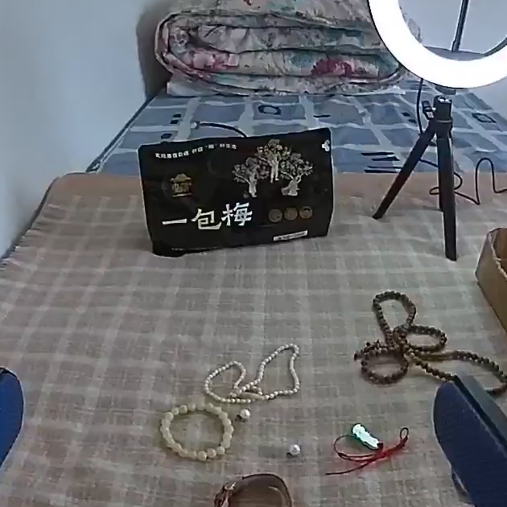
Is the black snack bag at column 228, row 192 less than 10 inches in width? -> yes
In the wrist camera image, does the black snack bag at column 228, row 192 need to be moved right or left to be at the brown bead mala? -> right
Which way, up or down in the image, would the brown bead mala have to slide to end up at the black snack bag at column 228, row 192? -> up
